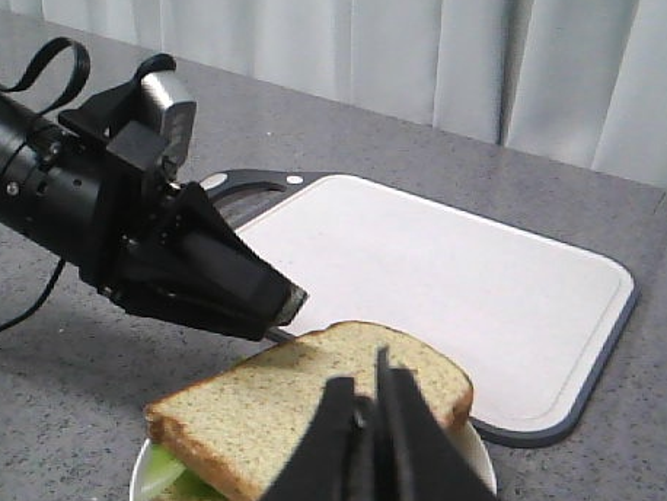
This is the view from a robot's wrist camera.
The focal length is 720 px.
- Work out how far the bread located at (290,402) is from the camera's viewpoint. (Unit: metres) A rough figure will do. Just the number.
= 0.35
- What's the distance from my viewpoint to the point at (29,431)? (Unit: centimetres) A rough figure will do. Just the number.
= 42
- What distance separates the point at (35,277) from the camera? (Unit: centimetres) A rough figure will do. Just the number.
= 55
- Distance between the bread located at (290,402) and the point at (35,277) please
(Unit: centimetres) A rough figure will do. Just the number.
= 28
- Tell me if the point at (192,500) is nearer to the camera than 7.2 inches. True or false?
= False
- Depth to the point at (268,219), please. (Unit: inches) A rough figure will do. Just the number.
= 24
